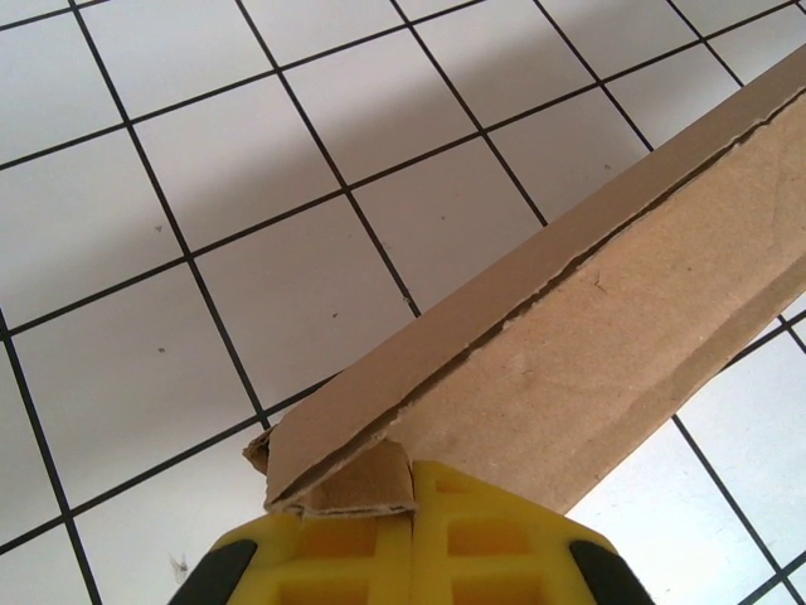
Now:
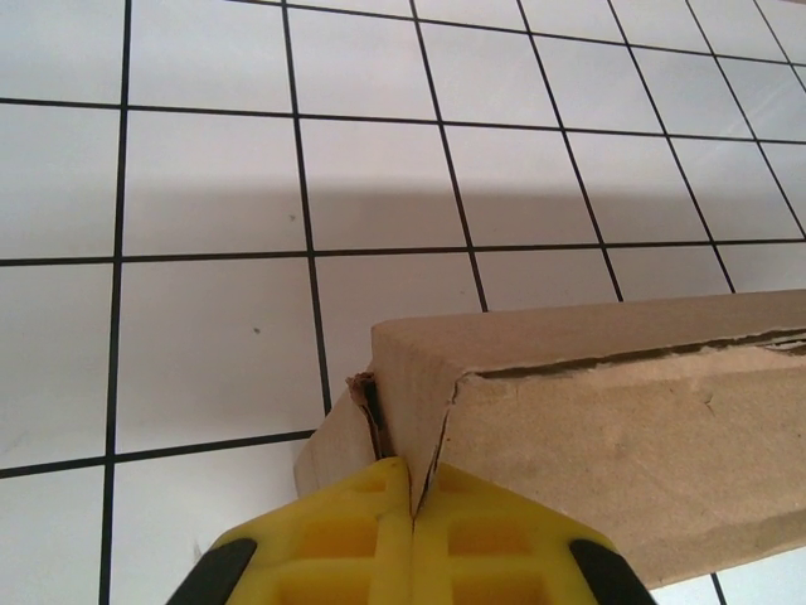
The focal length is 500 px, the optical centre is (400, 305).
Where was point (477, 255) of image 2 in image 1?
[355, 192]
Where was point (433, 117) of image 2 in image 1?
[269, 67]
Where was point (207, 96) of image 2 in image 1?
[31, 139]
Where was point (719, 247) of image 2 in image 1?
[609, 85]
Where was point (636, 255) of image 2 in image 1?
[521, 128]
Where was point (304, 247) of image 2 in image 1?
[180, 253]
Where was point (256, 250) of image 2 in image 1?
[134, 274]
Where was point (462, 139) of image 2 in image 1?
[307, 79]
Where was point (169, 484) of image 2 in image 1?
[129, 517]
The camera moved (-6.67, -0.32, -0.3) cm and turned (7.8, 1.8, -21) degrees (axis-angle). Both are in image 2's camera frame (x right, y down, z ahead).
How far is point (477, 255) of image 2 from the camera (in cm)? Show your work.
Same point in image 1: (355, 192)
Lens distortion: small
Corrected for the turn = (355, 192) rotated by (-7.8, -1.8, 21) degrees = (371, 249)
Disparity in x = 371 - 477 = -106 px
Pixels from centre = 371 - 400 = -29 px
Depth = (focal length * move right - pixels from centre * move ahead) / disparity = (500 * (-6.67) - (-29) * (-0.3)) / (-106) = (-3335 - 8.7) / (-106) = -3343.7 / (-106) = 31.5 cm
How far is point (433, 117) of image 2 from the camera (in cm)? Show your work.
Same point in image 1: (269, 67)
Lens distortion: small
Corrected for the turn = (269, 67) rotated by (-7.8, -1.8, 21) degrees = (338, 112)
Disparity in x = 338 - 433 = -95 px
Pixels from centre = 338 - 400 = -62 px
Depth = (focal length * move right - pixels from centre * move ahead) / disparity = (500 * (-6.67) - (-62) * (-0.3)) / (-95) = (-3335 - 18.6) / (-95) = -3353.6 / (-95) = 35.3 cm
